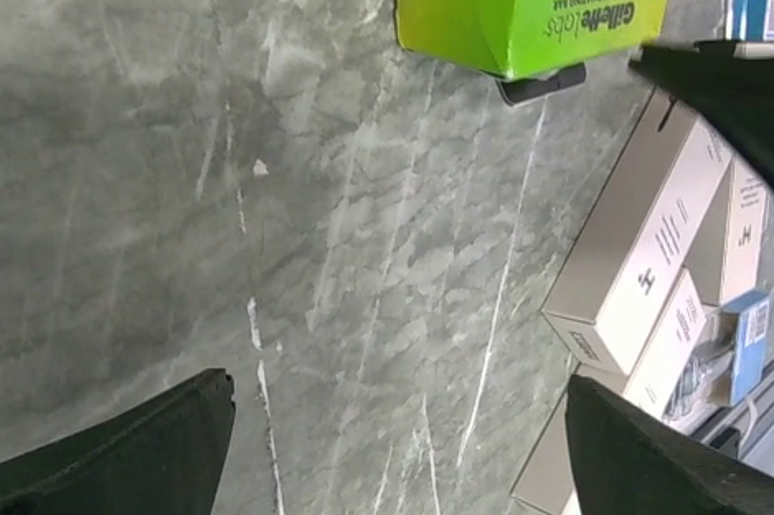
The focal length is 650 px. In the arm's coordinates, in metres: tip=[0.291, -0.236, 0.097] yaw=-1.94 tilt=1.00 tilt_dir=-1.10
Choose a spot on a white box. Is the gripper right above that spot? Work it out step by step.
White box: pixel (725, 250)
Spot straight below the gripper: (215, 327)
Offset right in the image ≈ 0.334 m
Offset up in the image ≈ 0.005 m
Image right, in the arm's axes = (cos(yaw), sin(yaw)) = (cos(-1.94), sin(-1.94)) = (-0.361, -0.933)
Image up, in the arm's axes = (-sin(yaw), cos(yaw)) = (0.933, -0.361)
Move = offset right × image right + offset up × image up = 0.334 × (-0.361, -0.933) + 0.005 × (0.933, -0.361) = (-0.116, -0.313) m
New position = tip + move = (0.291, -0.236) + (-0.116, -0.313) = (0.175, -0.549) m
Distance to move = √((-0.116)² + (-0.313)²) = 0.334 m
Lined up (within 0.02 m)? 0.334 ≥ 0.02, so no
